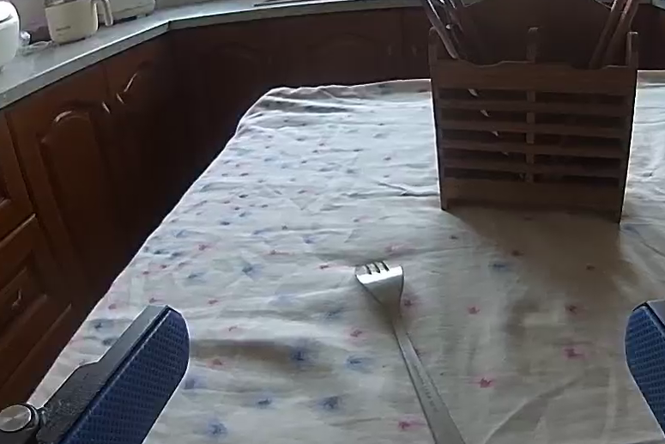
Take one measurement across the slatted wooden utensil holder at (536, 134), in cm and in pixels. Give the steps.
True size ≈ 14.3 cm
Opposite edges: (431, 79), (635, 94)
Apparent size = √((635 − 431)² + (94 − 79)²) = 205 px
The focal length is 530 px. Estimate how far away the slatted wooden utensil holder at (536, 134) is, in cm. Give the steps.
Depth = focal length × true size ÷ apparent size = 530 × 14.3 ÷ 205 = 37.0 cm
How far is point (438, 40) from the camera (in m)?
0.37
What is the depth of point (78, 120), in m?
1.06
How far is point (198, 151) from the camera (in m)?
1.62
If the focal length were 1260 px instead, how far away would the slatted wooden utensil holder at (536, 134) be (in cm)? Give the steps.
Depth = focal length × true size ÷ apparent size = 1260 × 14.3 ÷ 205 = 87.9 cm
